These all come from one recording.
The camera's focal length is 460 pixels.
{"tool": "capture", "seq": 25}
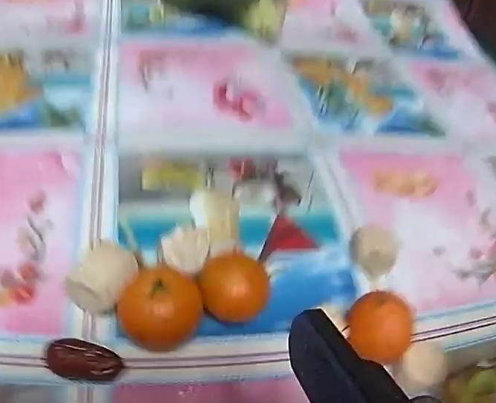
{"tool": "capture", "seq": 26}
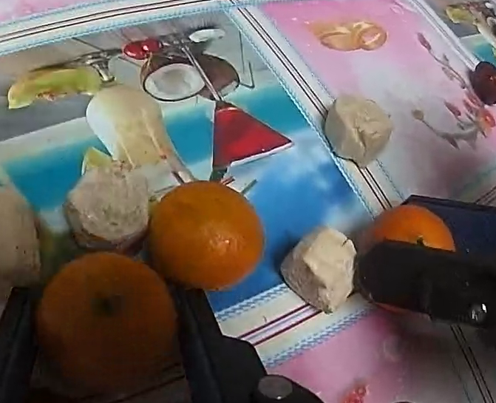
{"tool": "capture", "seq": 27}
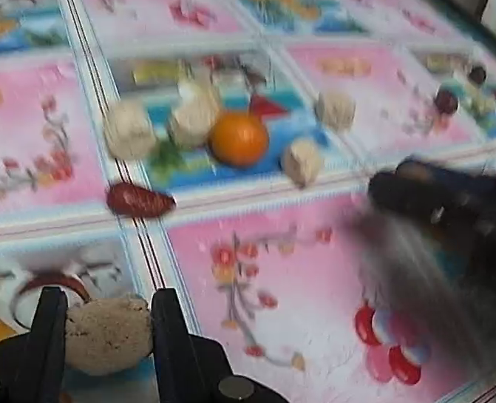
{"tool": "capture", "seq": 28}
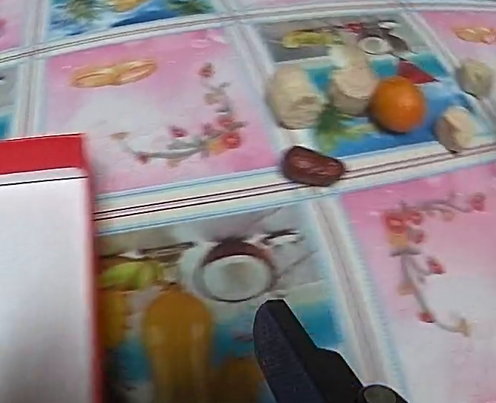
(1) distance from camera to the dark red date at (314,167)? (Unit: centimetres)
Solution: 21.4
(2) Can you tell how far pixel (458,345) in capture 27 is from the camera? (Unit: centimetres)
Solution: 20.8
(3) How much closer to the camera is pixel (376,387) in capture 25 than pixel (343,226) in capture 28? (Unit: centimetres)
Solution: 12.3
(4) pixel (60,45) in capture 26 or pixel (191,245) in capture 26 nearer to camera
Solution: pixel (191,245) in capture 26
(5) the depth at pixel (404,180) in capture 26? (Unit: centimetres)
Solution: 18.3
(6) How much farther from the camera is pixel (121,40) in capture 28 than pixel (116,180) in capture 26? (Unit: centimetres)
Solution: 16.0
